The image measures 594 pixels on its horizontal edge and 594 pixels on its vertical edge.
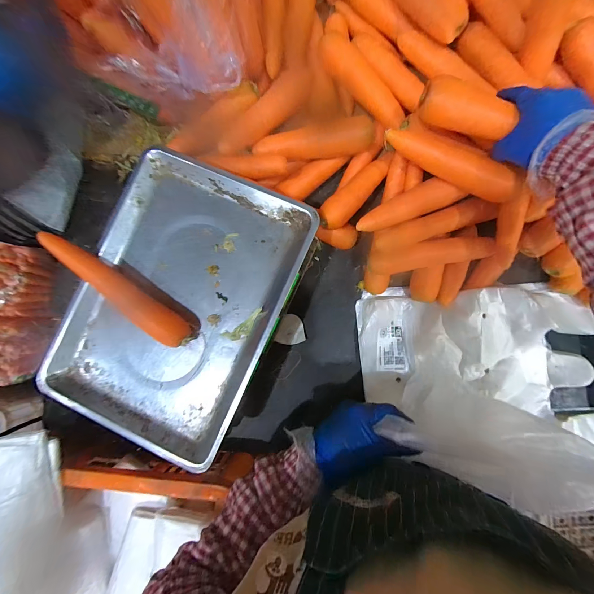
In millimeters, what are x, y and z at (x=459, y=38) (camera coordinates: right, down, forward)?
(216, -343, 383)

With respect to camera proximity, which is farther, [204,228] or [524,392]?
[524,392]

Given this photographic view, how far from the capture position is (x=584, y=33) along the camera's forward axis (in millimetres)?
337

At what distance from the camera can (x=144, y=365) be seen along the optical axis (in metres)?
0.360

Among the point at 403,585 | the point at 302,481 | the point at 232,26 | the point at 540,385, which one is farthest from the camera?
the point at 540,385

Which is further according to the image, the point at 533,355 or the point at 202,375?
the point at 533,355

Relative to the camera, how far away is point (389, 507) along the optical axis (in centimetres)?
23.2

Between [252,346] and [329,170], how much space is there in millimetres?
285

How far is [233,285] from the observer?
1.198 feet

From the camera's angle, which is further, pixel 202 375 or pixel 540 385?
pixel 540 385

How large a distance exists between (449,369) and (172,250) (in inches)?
16.10

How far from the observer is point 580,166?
240 millimetres

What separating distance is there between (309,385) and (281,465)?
148 mm

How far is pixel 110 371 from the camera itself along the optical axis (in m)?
0.360

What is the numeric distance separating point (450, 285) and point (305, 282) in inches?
8.19

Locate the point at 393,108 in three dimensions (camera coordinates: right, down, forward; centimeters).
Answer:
(12.4, -24.5, 37.4)

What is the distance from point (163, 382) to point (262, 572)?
225mm

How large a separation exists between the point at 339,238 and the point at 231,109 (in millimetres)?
231

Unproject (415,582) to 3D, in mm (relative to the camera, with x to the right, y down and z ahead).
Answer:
(72, 173, 175)

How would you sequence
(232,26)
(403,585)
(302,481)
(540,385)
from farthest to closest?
(540,385)
(232,26)
(302,481)
(403,585)

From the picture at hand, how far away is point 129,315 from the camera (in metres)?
0.336

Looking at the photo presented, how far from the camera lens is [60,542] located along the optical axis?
0.334 m

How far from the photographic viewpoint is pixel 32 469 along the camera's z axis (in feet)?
1.087
